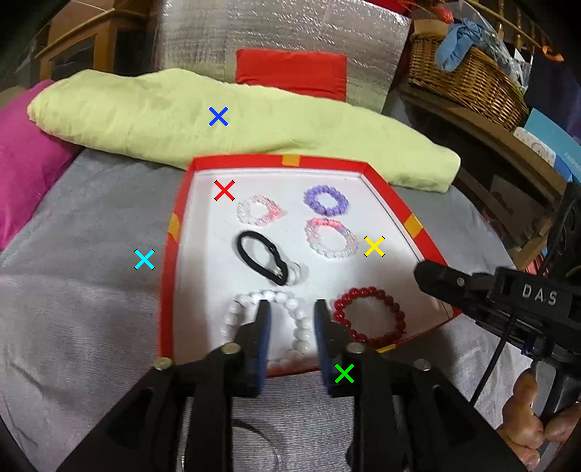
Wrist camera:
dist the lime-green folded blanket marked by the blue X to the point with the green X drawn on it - 34.3 centimetres
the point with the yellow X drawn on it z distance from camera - 23.5 centimetres
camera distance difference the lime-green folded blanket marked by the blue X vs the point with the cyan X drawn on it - 9.9 centimetres
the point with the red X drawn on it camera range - 25.9 centimetres
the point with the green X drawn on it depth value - 7.2 centimetres
